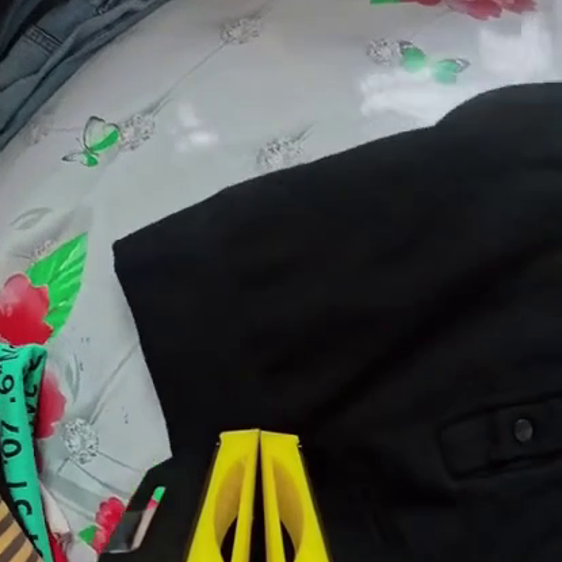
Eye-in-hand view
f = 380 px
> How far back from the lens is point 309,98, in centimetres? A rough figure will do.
It's 31 centimetres away.
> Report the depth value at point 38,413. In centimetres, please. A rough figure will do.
About 29 centimetres.
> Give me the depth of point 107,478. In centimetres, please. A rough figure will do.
The depth is 26 centimetres.
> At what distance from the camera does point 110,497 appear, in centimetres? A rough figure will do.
Somewhere near 26 centimetres.
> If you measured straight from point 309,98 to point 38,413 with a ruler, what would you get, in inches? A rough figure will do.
The distance is about 14 inches.
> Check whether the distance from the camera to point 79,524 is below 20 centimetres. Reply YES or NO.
NO.
